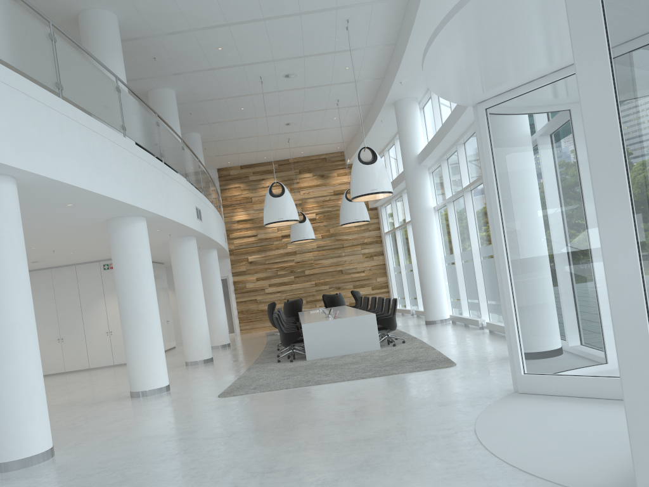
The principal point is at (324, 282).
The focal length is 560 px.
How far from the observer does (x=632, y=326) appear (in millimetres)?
2988

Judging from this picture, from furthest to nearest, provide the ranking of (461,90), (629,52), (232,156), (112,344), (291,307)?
1. (232,156)
2. (291,307)
3. (112,344)
4. (461,90)
5. (629,52)

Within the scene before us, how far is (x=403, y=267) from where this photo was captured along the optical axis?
20.7m

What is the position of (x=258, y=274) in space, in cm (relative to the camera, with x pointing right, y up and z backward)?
(-265, 30, -2248)

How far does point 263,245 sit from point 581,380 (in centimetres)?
1790

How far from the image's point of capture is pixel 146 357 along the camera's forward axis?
960 cm

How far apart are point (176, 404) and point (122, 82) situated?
5.26m

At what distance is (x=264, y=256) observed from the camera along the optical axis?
73.7 feet

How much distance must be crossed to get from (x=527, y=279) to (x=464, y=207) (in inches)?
291

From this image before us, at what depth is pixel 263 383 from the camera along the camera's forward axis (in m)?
9.02

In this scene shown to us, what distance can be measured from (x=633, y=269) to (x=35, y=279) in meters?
16.6

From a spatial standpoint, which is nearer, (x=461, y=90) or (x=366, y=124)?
(x=461, y=90)

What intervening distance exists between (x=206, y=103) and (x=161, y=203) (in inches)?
231

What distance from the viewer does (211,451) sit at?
215 inches

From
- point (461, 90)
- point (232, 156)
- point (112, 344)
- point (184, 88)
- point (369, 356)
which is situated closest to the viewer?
point (461, 90)

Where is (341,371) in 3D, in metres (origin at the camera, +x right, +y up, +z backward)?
(0.29, -1.45, -9.19)

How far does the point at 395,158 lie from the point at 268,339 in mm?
7852

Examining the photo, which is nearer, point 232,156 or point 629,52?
point 629,52

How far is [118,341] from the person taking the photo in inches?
638

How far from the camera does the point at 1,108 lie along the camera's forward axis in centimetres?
573

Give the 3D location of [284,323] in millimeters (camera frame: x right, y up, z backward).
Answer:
(-1023, -1065, -14511)

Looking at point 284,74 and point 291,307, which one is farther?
point 291,307

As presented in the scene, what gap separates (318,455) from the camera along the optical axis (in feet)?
15.8
